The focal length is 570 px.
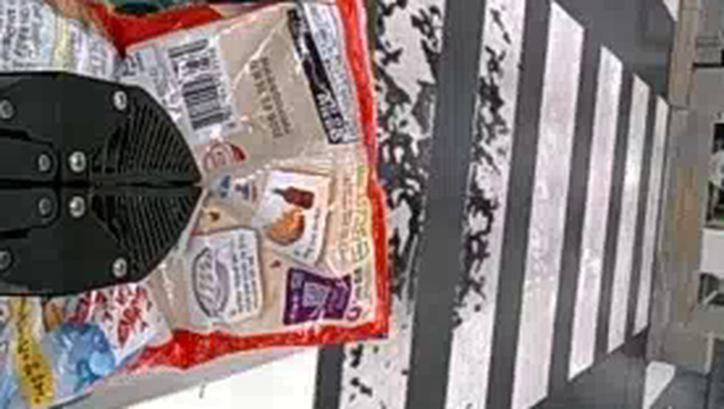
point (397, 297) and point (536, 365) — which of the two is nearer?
point (397, 297)

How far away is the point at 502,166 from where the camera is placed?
8.732ft

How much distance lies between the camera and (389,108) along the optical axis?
1907 mm

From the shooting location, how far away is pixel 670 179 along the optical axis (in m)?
5.85

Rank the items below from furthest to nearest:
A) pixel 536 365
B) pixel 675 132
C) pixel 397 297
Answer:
1. pixel 675 132
2. pixel 536 365
3. pixel 397 297

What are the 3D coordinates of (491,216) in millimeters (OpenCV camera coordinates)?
(600, 52, 2630)

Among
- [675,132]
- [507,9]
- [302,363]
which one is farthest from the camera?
[675,132]

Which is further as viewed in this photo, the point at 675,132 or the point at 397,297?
the point at 675,132

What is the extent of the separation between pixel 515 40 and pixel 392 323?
1.47m

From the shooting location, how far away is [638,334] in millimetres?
5439

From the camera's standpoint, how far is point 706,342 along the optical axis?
5.77 metres

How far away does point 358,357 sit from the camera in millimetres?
1924

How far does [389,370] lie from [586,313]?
7.821 ft

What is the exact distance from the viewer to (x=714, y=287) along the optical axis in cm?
846.4

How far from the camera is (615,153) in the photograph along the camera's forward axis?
4.18 meters

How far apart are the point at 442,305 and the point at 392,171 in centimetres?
68.5

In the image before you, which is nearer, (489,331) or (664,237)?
(489,331)

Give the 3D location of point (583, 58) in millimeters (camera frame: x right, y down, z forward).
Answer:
(1354, -892, 3422)

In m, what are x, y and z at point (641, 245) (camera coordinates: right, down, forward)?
(2.541, 0.367, 5.148)

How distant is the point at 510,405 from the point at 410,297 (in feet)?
4.23

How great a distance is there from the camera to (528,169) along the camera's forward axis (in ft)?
9.54

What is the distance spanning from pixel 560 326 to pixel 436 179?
185.2cm

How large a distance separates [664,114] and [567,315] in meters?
2.90
